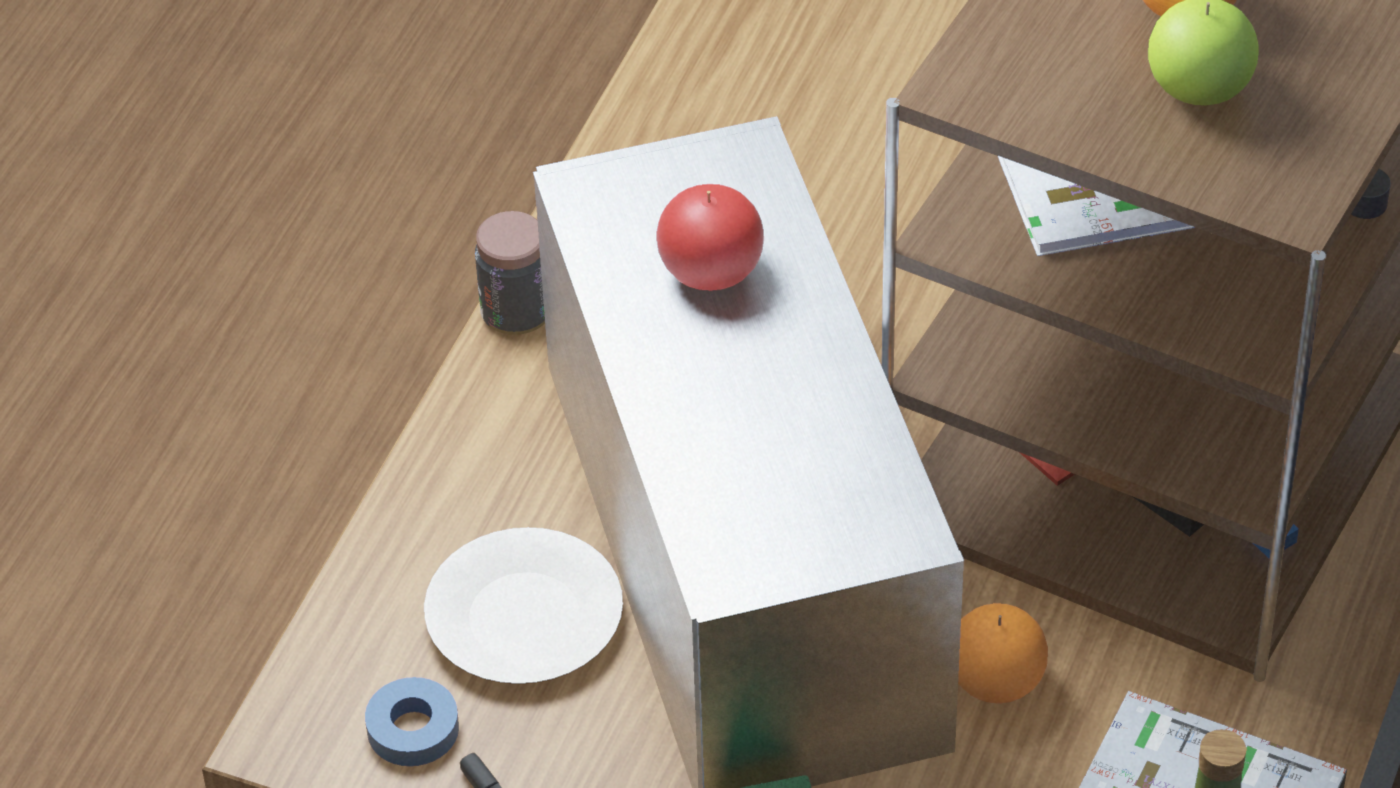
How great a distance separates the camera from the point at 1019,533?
9.864 ft

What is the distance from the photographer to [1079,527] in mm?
3009

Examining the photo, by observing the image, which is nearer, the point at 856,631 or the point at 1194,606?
the point at 856,631

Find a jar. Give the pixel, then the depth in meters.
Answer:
(510, 273), 3.121 meters

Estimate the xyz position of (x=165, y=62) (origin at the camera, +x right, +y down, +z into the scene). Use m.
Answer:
(-0.597, -0.370, 4.299)

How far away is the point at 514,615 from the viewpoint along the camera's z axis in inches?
117.24

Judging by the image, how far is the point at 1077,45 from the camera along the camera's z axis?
2724mm

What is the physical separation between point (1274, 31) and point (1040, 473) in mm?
472

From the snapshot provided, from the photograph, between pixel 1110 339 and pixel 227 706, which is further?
pixel 227 706

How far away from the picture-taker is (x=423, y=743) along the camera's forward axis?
9.446ft

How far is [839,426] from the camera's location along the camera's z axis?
2805 millimetres

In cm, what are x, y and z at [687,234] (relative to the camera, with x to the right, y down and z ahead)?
(-0.9, -11.8, 284.8)

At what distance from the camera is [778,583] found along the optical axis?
2.708m

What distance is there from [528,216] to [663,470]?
426 millimetres

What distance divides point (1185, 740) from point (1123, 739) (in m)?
0.045

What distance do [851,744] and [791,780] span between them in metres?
0.053

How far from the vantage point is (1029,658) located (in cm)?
287.3

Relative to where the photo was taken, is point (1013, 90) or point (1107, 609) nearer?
point (1013, 90)
